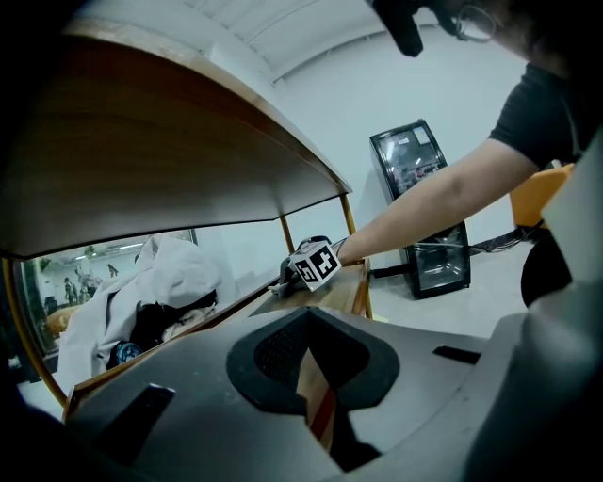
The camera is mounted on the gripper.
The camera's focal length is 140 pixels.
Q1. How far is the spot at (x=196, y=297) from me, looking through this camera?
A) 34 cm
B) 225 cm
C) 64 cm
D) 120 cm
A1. A

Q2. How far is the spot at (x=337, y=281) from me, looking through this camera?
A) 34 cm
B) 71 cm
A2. A

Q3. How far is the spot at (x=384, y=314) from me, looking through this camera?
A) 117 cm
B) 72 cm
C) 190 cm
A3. B

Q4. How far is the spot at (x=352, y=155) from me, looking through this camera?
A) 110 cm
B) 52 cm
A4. A

